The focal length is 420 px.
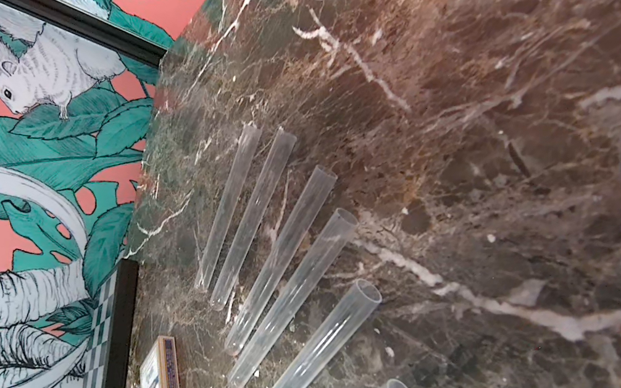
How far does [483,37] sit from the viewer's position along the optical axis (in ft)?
0.690

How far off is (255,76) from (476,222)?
0.269 m

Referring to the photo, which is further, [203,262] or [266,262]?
[203,262]

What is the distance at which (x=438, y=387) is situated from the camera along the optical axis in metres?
0.180

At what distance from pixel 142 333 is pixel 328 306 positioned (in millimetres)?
349

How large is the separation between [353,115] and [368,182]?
4.7cm

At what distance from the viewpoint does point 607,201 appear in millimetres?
155

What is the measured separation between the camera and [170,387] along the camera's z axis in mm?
364

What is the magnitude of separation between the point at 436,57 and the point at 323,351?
0.513ft

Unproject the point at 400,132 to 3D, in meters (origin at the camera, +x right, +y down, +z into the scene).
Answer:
(0.045, -0.029, 0.235)

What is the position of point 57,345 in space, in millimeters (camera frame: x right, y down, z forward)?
(-421, 234, 613)

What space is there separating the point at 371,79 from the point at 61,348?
2.118 ft

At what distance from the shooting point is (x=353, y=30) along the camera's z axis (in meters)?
0.291

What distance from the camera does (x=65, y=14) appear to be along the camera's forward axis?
67.3cm

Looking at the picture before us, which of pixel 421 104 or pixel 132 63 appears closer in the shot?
pixel 421 104

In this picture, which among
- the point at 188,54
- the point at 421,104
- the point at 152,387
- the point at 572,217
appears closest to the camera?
the point at 572,217

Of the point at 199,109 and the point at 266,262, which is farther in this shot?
the point at 199,109

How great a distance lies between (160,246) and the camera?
0.510 m

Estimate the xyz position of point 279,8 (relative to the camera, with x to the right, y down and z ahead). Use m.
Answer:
(-0.031, -0.154, 0.389)

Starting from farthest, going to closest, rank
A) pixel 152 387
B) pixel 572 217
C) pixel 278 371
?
1. pixel 152 387
2. pixel 278 371
3. pixel 572 217

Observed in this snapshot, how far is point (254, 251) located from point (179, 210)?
0.670 feet

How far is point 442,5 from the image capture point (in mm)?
235

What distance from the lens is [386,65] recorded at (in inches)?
10.13
